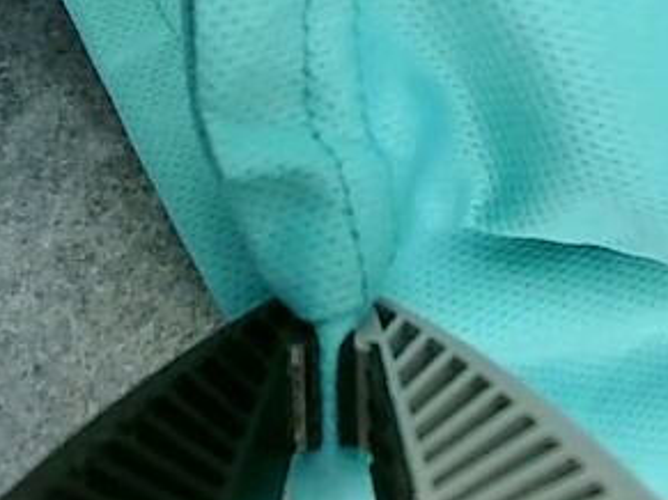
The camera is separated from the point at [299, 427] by 12.7 cm.
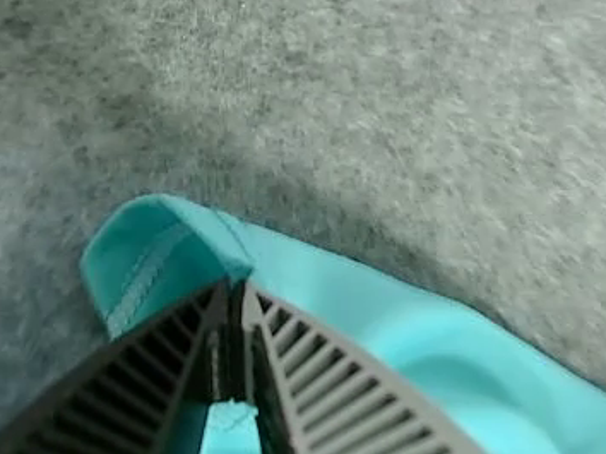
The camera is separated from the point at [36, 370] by 17.0 cm.
